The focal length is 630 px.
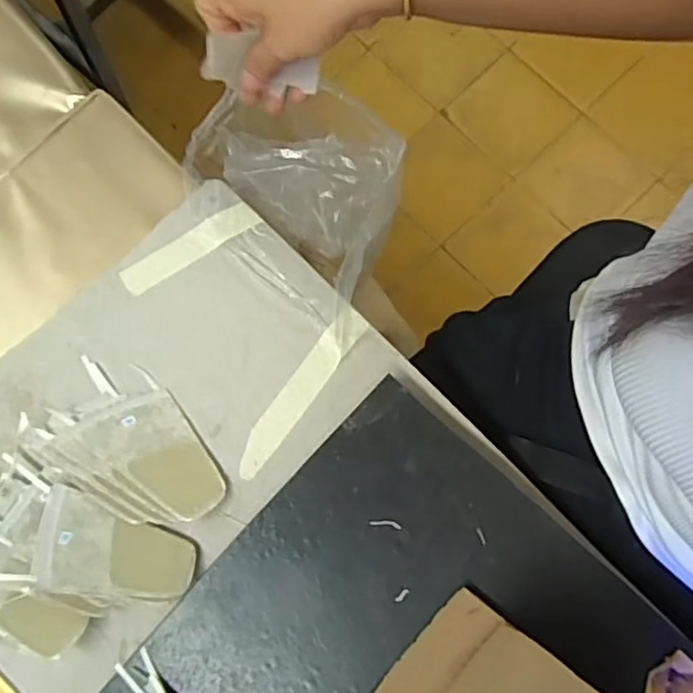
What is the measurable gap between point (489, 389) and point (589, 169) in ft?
3.144

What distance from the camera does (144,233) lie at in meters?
0.424

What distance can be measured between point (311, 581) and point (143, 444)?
131mm

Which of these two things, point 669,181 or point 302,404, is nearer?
point 302,404

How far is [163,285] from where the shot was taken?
41.6cm

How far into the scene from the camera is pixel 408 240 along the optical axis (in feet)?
3.900

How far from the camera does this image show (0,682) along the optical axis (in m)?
0.359

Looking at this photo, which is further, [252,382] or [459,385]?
[459,385]

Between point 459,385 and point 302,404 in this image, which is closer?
point 302,404

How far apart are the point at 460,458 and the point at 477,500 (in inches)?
1.03

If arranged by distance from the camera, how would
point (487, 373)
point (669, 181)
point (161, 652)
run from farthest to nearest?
1. point (669, 181)
2. point (487, 373)
3. point (161, 652)

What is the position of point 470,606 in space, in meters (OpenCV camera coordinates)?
(0.068, 0.143, 0.333)

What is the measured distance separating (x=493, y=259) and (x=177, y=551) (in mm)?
953

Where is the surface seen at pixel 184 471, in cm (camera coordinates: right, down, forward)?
(-9.8, 7.7, 37.7)

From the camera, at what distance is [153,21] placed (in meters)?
1.307

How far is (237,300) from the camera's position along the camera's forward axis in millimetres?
413

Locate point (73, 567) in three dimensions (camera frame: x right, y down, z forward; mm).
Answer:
(-154, 126, 348)

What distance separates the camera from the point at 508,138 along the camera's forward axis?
129.2 centimetres

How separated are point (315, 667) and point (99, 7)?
1.288 metres

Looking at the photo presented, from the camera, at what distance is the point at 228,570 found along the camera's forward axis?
351 millimetres

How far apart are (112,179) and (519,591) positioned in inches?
14.45

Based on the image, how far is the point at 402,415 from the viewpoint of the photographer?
370 millimetres

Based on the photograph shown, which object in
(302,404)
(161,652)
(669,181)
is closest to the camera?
(161,652)
